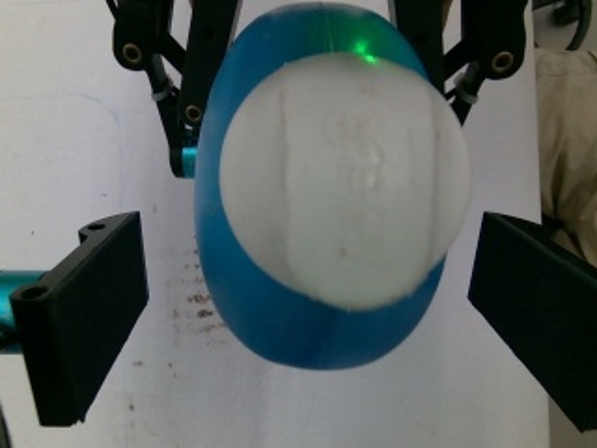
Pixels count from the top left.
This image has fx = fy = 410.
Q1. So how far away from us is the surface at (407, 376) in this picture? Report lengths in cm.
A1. 28.9 cm or so.

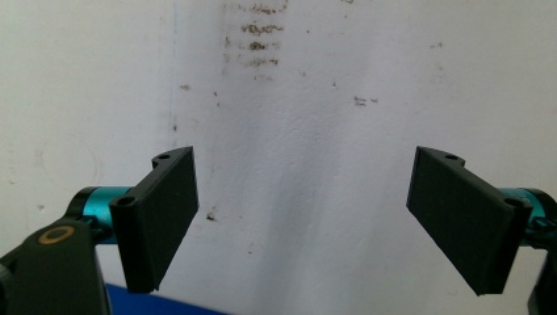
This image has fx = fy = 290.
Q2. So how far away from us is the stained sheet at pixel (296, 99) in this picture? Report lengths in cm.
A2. 20.1 cm or so.

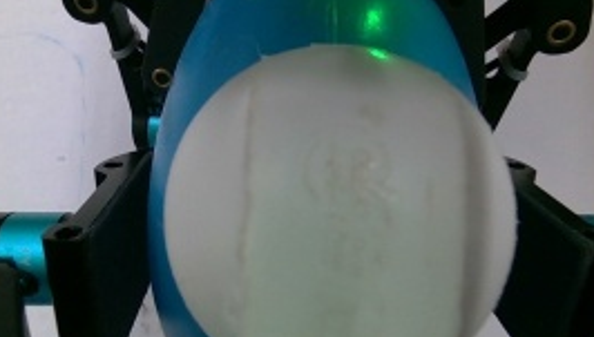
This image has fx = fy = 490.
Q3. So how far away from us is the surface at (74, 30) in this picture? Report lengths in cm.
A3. 28.5 cm or so.

